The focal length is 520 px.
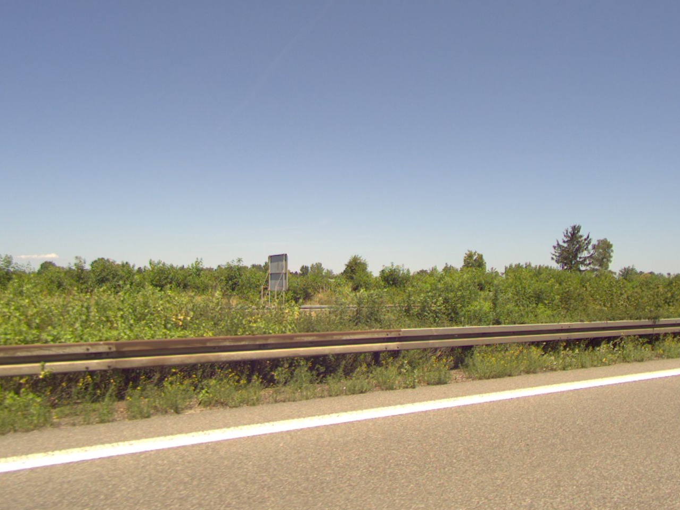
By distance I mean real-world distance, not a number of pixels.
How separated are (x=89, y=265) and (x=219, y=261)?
28.5 ft

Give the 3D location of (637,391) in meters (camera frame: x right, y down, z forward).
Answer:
(3.91, 1.73, 7.10)

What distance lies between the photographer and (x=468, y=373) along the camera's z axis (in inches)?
310

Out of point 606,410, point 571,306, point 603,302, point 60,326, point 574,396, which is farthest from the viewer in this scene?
point 603,302

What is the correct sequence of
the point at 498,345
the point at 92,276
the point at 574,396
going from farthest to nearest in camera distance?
the point at 92,276 > the point at 498,345 > the point at 574,396

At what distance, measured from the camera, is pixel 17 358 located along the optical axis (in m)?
5.06

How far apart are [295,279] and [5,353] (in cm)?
3102

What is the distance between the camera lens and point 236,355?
6.30 meters

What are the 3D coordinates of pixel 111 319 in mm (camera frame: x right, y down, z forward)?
(-2712, 737, 6041)

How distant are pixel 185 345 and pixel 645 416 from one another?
16.9 ft

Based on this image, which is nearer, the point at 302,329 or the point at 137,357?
the point at 137,357

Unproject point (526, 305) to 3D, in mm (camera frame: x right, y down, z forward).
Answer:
(3667, 961, 10530)

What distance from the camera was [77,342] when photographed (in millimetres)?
5296

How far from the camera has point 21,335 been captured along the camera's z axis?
513cm

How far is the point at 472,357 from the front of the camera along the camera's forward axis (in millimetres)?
8266

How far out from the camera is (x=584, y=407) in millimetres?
6122

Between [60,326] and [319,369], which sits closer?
[60,326]

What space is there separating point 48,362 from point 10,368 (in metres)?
0.33

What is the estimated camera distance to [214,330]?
6.38m

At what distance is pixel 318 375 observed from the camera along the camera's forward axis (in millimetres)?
7225

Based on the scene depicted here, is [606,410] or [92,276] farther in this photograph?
[92,276]

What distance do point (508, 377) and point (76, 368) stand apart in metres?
5.70

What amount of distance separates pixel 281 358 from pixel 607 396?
4.15 m
